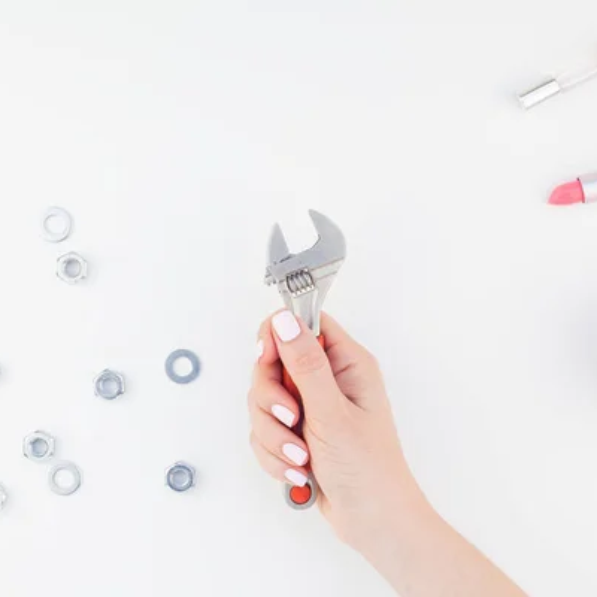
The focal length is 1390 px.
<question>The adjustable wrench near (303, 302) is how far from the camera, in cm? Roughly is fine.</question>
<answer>75 cm.</answer>
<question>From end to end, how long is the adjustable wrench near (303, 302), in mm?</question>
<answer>Around 160 mm long.</answer>
